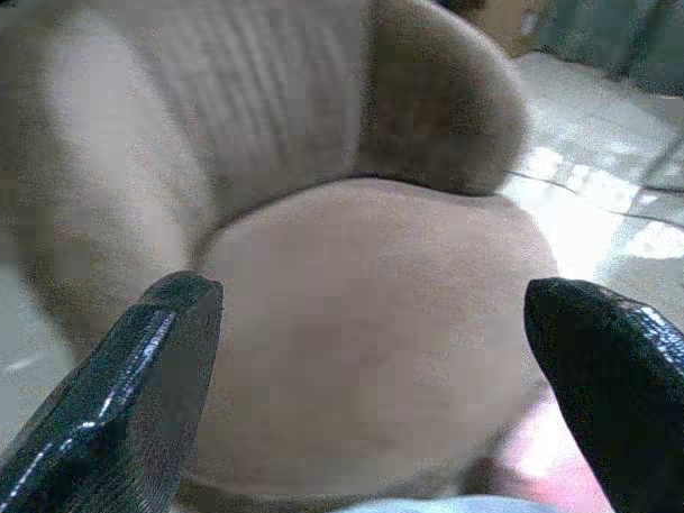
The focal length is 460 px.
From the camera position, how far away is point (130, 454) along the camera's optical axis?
62 mm

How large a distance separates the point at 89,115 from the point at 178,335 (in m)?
0.50

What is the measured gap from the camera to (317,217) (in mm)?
766

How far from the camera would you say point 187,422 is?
8.2 cm

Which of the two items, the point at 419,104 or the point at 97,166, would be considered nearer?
the point at 97,166

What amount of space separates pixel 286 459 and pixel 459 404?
19.9 cm

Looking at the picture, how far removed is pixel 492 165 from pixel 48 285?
0.70 metres

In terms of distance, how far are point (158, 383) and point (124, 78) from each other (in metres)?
0.59

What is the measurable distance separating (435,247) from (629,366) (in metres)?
0.62

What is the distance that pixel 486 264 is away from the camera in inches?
25.93

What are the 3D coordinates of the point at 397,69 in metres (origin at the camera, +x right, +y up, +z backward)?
(0.095, 0.324, -0.793)

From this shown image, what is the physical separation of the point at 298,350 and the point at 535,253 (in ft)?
1.34

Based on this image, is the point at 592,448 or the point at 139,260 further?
the point at 139,260

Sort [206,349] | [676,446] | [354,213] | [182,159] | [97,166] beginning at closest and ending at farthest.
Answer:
1. [676,446]
2. [206,349]
3. [97,166]
4. [182,159]
5. [354,213]

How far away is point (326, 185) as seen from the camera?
84.5cm

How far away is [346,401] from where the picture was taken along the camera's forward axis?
0.50m

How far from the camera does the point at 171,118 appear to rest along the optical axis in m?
0.61

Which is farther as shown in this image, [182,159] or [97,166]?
[182,159]

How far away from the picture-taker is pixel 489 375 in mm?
539

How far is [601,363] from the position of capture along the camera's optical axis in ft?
0.25

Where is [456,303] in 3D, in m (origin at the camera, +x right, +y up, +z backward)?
(0.148, -0.061, -0.591)

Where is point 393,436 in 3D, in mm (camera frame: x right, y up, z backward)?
(55, -191, -486)

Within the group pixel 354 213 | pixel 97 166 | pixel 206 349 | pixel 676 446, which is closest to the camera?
pixel 676 446
